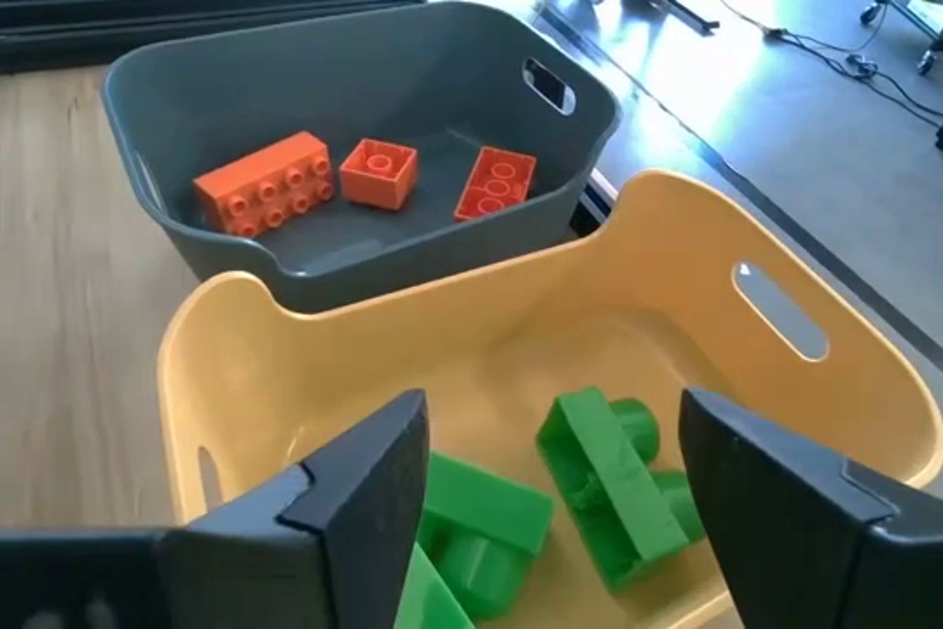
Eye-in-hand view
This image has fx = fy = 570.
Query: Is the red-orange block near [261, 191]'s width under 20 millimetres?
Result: nope
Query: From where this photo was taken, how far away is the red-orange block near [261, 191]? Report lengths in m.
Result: 0.272 metres
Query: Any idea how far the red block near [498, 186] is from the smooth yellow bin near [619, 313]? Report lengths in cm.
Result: 9.6 centimetres
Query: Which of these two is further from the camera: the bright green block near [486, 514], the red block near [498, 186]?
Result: the red block
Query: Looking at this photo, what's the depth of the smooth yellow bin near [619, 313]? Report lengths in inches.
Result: 10.5 inches
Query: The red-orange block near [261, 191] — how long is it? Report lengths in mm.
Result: 65 millimetres
